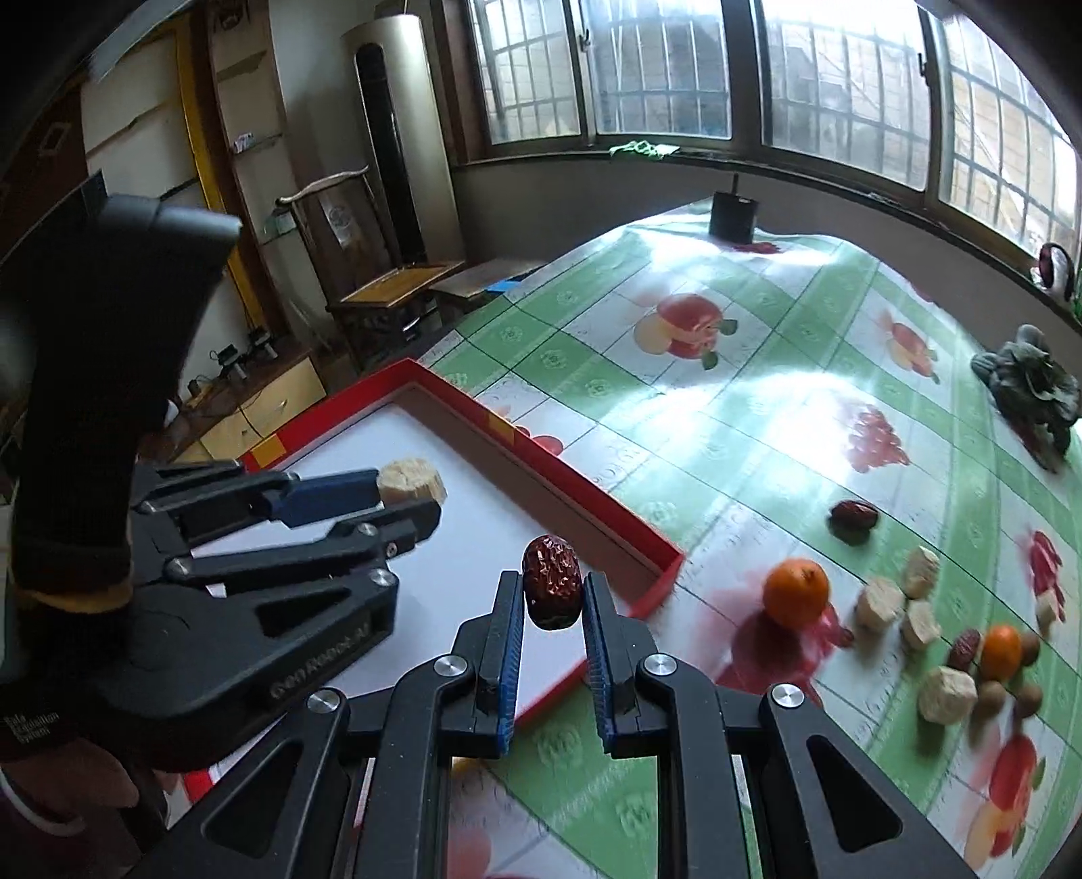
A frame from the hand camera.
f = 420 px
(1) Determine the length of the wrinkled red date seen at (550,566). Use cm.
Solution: 2.8
